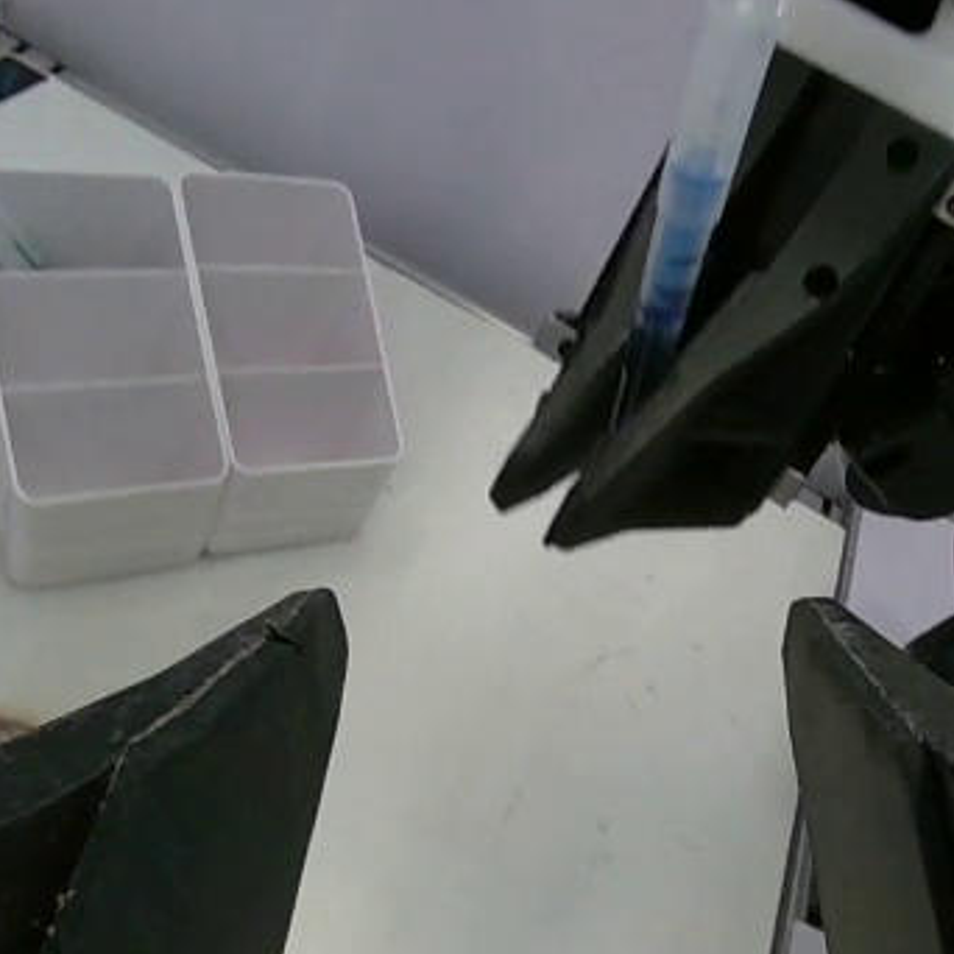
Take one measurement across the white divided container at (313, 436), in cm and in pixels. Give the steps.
Physical size: about 19.4 cm
Edge pixels: (279, 180), (309, 542)
Size in pixels = sqrt((309 - 279)^2 + (542 - 180)^2) = 363 px
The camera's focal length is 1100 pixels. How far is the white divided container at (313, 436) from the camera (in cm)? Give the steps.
Distance = focal length * physical size / size in pixels = 1100 * 19.4 / 363 = 58.8 cm
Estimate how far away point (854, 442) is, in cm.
35.3
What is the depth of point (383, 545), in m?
0.632
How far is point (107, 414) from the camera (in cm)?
51.2
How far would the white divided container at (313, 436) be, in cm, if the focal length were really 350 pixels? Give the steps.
Distance = focal length * physical size / size in pixels = 350 * 19.4 / 363 = 18.7 cm
